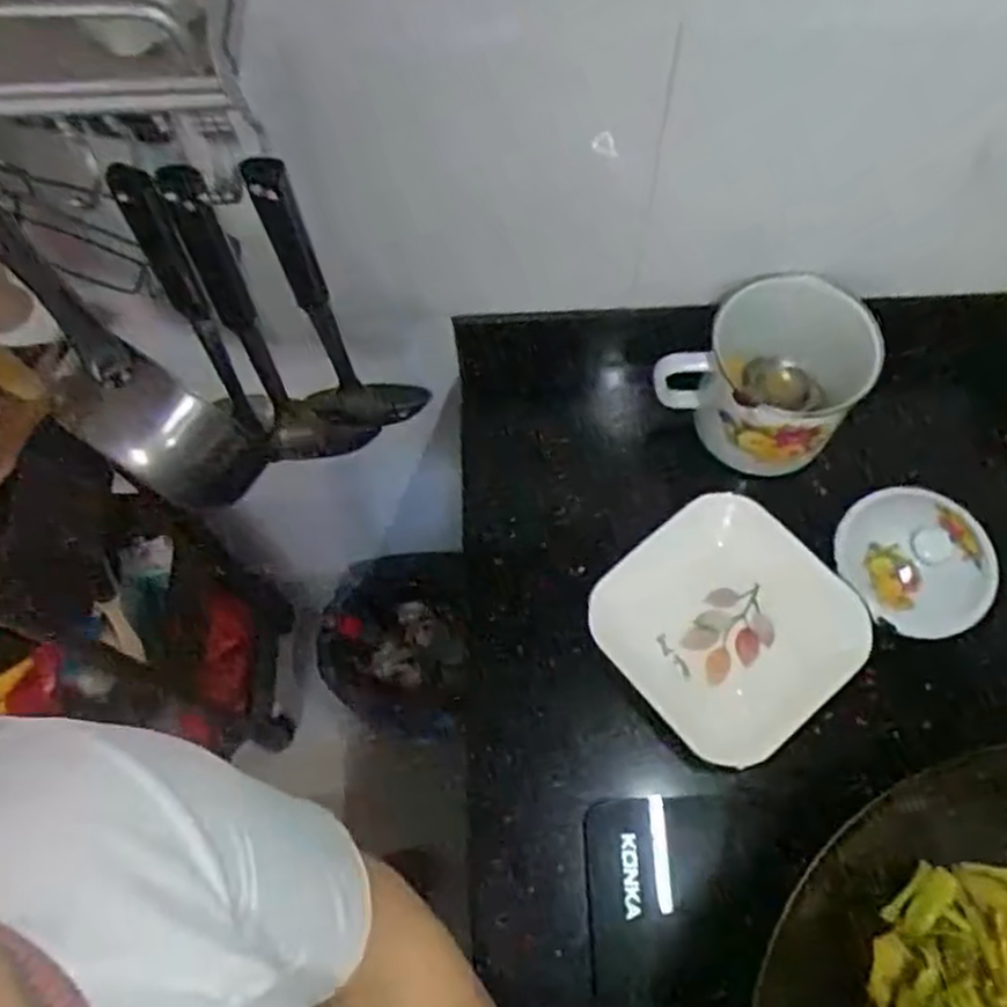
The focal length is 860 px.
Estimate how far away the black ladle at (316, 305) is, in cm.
53.1
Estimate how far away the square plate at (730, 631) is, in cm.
66.9
